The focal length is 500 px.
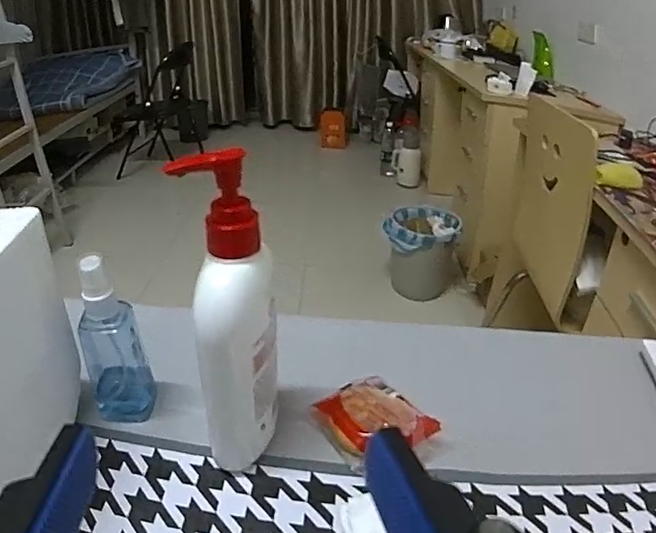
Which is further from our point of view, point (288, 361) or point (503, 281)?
point (503, 281)

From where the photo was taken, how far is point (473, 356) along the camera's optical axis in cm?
41.0

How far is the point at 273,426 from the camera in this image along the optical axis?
31.6cm

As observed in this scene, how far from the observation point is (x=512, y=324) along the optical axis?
1430mm

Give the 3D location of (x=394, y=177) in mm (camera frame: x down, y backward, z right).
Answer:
(-513, -2837, 393)

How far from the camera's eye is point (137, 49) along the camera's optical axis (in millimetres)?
3291

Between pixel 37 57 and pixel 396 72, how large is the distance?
2754 mm

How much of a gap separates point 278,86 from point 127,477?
3571 mm

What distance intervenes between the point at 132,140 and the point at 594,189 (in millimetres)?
2818

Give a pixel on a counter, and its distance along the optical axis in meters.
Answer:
(538, 393), 0.375 meters

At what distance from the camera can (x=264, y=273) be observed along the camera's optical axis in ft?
0.836

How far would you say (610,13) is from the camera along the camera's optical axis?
1515 millimetres

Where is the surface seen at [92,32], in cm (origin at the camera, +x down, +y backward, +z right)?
(-187.4, -323.9, -172.9)

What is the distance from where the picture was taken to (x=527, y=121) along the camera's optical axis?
3.656 feet

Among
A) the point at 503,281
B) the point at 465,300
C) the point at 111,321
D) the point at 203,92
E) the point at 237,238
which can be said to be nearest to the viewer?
the point at 237,238

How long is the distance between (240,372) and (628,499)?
11.49 inches

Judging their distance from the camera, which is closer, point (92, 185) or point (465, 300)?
point (465, 300)

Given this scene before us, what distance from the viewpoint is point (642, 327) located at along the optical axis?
695mm
